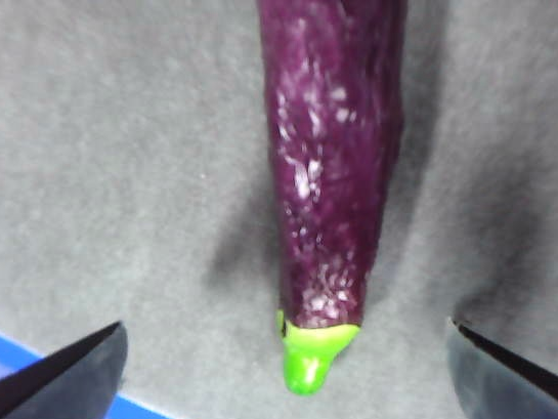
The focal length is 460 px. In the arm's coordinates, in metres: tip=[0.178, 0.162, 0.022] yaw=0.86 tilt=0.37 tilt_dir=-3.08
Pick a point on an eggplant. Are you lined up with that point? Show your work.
Eggplant: at (332, 51)
Spot straight below the gripper: (291, 333)
Offset right in the image ≈ 0.014 m
Offset up in the image ≈ 0.071 m
Image right, in the arm's axes = (cos(yaw), sin(yaw)) = (cos(0.86), sin(0.86)) = (0.652, 0.758)
Image up, in the arm's axes = (-sin(yaw), cos(yaw)) = (-0.758, 0.652)
Move = offset right · image right + offset up · image up = 0.014 · (0.652, 0.758) + 0.071 · (-0.758, 0.652) = (-0.045, 0.057) m
Target = tip + move = (0.178, 0.162) + (-0.045, 0.057) = (0.133, 0.219) m
Distance to move = √((-0.045)² + 0.057²) = 0.073 m
Lined up (within 0.02 m)? 0.073 ≥ 0.02, so no
